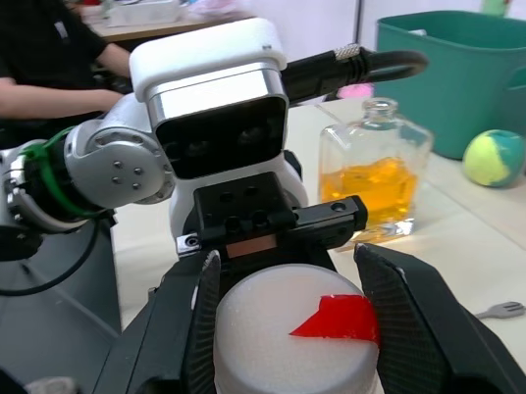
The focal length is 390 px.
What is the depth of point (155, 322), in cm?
6.9
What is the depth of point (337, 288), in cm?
8.8
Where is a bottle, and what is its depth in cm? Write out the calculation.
Pixel: (374, 157)
Opposite edges: (319, 173), (421, 173)
Apparent span = 421 - 319 = 102 px
Actual span ≈ 9.4 cm
Distance from the camera = focal length × actual span / apparent span = 390 × 9.4 / 102 = 35.9 cm
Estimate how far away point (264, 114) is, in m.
0.11
